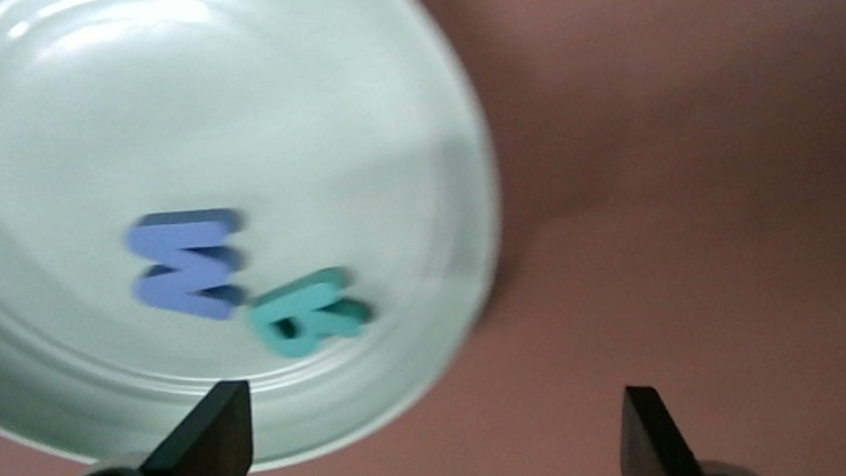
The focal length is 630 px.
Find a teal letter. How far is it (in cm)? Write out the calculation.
Location: (307, 309)
Endpoints: (261, 335), (348, 299)
Size in the image = √((348 - 261)² + (335 - 299)²) = 94 px
Physical size ≈ 3.2 cm
Distance = focal length · physical size / size in the image = 630 · 3.2 / 94 = 21.4 cm
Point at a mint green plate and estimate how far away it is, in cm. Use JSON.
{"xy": [195, 28], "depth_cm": 17.5}
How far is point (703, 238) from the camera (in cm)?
21.7
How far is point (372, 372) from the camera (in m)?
0.217
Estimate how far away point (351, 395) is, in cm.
21.8
